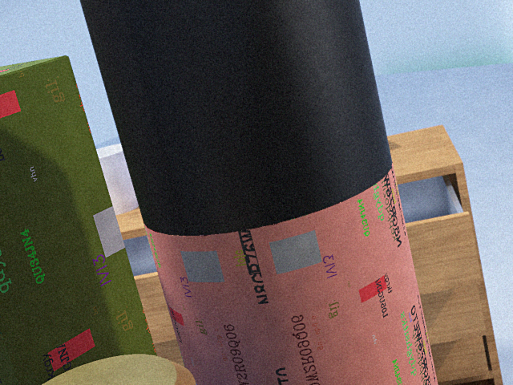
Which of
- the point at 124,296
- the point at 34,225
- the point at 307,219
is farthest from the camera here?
the point at 124,296

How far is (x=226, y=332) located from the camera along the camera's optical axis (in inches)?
10.88

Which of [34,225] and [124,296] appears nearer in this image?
[34,225]

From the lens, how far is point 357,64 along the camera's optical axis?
10.61 inches

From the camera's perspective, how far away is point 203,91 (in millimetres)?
252

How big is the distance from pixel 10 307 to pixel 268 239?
13.5 cm

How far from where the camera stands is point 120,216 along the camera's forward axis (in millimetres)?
1462

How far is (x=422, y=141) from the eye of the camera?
146.5cm

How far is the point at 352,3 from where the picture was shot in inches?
10.62

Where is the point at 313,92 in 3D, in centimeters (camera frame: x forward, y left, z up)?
(25.7, -1.7, 2.9)

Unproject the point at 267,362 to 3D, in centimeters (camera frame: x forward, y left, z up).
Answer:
(27.5, -0.3, -5.3)

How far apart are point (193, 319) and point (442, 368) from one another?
1.160 meters

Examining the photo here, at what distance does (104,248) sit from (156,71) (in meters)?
0.144

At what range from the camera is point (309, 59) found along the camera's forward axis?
0.835 ft

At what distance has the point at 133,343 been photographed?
392mm

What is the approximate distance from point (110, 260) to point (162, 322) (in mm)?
837

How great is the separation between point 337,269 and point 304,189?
1.09 inches

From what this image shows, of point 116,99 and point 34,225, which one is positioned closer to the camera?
point 116,99

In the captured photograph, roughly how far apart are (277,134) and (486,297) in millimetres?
1160

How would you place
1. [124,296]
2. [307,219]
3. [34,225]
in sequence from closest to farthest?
[307,219]
[34,225]
[124,296]

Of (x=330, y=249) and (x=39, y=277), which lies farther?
(x=39, y=277)

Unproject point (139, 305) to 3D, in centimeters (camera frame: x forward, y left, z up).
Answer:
(39.5, 5.3, -5.1)

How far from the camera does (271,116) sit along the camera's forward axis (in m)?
0.253
